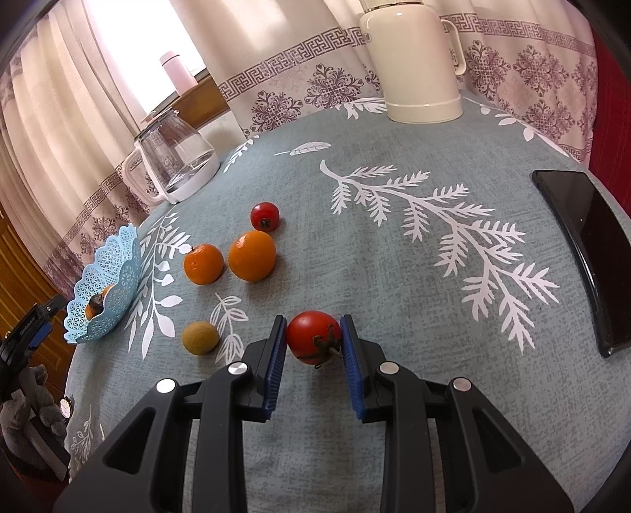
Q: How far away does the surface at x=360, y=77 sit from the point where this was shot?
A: approx. 418mm
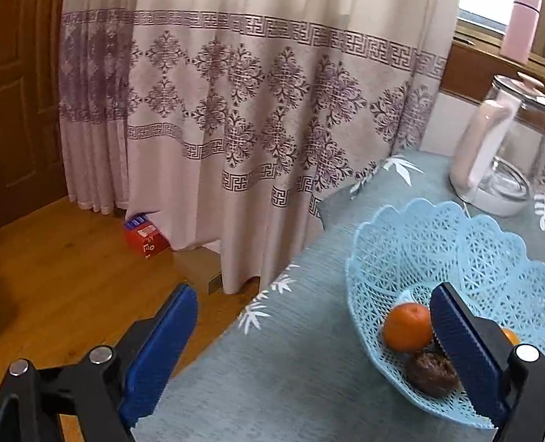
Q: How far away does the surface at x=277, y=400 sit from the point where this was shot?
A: approx. 187mm
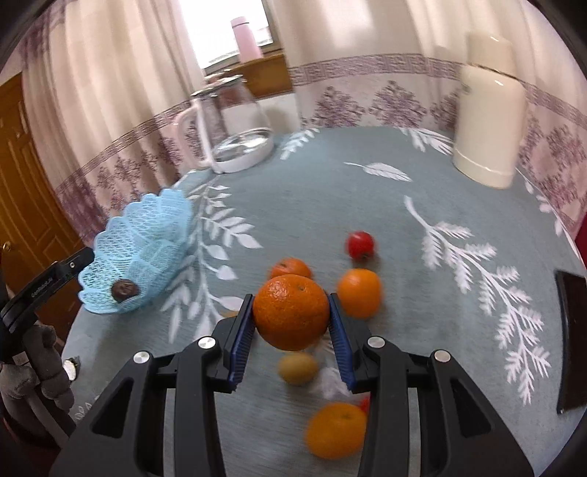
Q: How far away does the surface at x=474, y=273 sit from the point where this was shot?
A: approx. 166mm
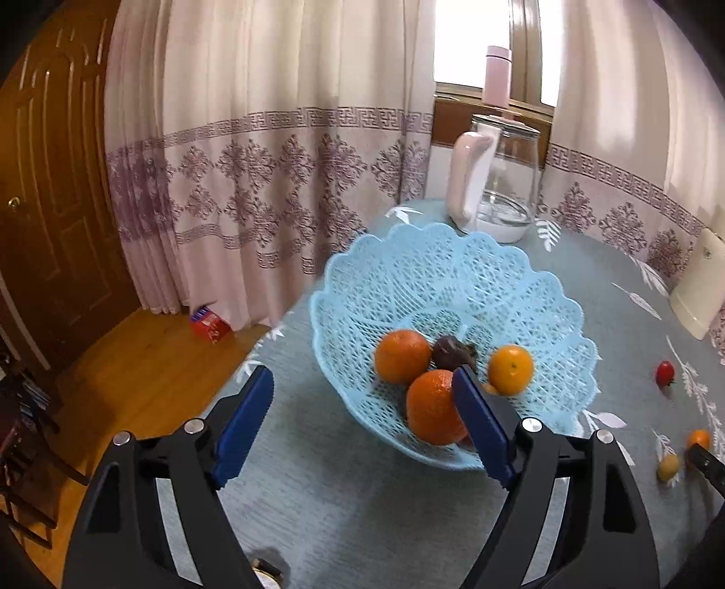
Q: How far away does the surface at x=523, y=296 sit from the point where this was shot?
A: approx. 230mm
